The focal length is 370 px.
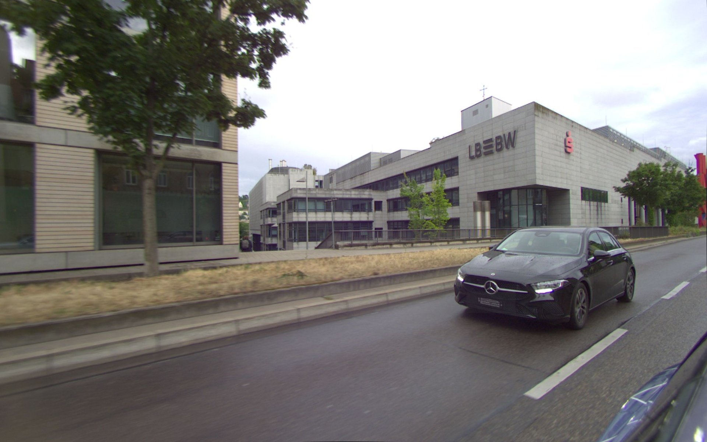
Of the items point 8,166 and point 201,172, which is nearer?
point 8,166

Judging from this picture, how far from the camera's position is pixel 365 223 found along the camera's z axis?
199 feet

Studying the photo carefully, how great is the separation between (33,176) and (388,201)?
2173 inches

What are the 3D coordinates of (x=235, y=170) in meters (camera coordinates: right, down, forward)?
(-5.27, -2.07, 17.06)

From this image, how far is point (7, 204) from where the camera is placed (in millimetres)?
10775

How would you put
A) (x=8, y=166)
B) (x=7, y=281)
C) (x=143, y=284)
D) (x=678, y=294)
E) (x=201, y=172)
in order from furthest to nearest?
(x=201, y=172)
(x=8, y=166)
(x=7, y=281)
(x=678, y=294)
(x=143, y=284)

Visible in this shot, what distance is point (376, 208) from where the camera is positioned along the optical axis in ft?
221

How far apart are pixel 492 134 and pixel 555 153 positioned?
633 centimetres

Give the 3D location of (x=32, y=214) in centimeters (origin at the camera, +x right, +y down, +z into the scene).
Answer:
(-959, -7, 1108)

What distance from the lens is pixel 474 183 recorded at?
1660 inches

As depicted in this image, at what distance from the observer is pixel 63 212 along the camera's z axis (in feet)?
36.9

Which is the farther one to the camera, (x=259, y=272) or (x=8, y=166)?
(x=8, y=166)

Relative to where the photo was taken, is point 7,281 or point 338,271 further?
point 7,281

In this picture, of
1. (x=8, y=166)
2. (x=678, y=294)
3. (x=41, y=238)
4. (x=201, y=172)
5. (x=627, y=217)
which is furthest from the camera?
(x=627, y=217)

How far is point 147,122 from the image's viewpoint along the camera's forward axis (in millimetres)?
8238

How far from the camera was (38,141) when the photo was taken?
35.8 feet

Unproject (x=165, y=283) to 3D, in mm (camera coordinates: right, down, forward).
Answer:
(-3412, 1185, 6799)

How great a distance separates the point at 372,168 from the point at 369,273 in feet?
210

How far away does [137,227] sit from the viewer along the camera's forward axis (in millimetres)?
12891

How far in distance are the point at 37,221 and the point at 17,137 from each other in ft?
7.85

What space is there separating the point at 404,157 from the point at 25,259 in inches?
2031

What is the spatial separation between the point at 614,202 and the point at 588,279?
178 ft

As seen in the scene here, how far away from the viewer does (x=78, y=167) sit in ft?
37.8
